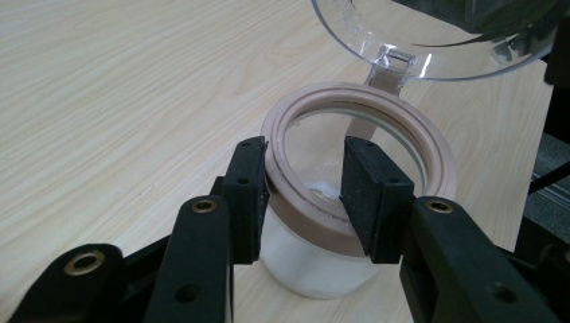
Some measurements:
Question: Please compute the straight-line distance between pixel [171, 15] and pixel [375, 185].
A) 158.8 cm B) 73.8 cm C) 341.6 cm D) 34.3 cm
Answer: D

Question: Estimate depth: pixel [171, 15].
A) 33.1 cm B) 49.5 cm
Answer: A

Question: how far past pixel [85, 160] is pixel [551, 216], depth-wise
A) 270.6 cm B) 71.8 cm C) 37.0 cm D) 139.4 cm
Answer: B

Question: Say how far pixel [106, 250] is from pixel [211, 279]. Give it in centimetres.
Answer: 2.6 cm

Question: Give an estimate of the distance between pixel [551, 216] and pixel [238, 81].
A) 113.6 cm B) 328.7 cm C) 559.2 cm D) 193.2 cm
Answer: A

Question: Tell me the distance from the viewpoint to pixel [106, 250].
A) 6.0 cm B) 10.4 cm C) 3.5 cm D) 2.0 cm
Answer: A

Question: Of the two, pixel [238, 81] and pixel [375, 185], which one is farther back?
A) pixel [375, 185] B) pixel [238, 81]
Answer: B

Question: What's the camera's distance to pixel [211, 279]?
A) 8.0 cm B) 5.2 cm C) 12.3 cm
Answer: B

